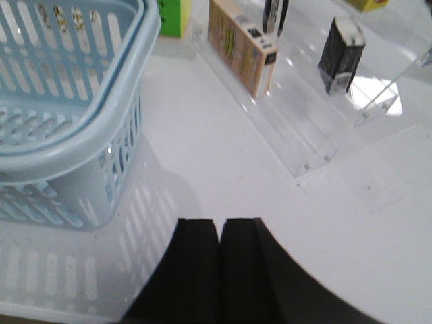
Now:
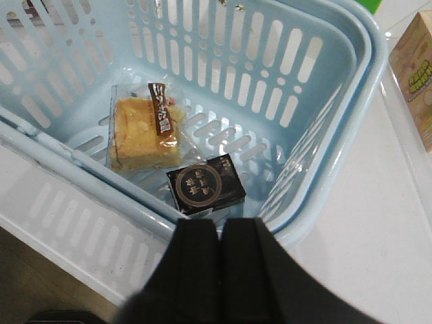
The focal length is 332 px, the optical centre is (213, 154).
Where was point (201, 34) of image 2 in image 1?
[20, 43]
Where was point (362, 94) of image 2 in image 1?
[139, 32]
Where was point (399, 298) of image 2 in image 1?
[262, 209]
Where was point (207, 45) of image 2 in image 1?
[29, 52]
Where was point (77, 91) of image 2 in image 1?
out of view
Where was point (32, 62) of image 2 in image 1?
out of view
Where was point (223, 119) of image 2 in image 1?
[76, 120]
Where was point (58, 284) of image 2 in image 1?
out of view
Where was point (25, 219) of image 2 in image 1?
out of view
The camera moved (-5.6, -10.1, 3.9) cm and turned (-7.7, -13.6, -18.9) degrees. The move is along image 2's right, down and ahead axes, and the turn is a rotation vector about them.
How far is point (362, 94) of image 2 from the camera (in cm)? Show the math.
Match in image 1: (139, 32)
Lens distortion: small
Without the rotation = (139, 32) rotated by (7.7, 13.6, 18.9) degrees = (269, -25)
Parallax in y = -25 - 94 = -119 px
Pixels from centre = -25 - 154 = -179 px
Depth = (focal length * move down - pixels from centre * move ahead) / parallax = (332 * (-10.1) - (-179) * 3.9) / (-119) = (-3353.2 - (-698.1)) / (-119) = -2655.1 / (-119) = 22.3 cm
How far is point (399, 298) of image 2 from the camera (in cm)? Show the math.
Match in image 1: (262, 209)
Lens distortion: small
Without the rotation = (262, 209) rotated by (7.7, 13.6, 18.9) degrees = (330, 193)
Parallax in y = 193 - 298 = -105 px
Pixels from centre = 193 - 154 = 39 px
Depth = (focal length * move down - pixels from centre * move ahead) / parallax = (332 * (-10.1) - 39 * 3.9) / (-105) = (-3353.2 - 152.1) / (-105) = -3505.3 / (-105) = 33.4 cm
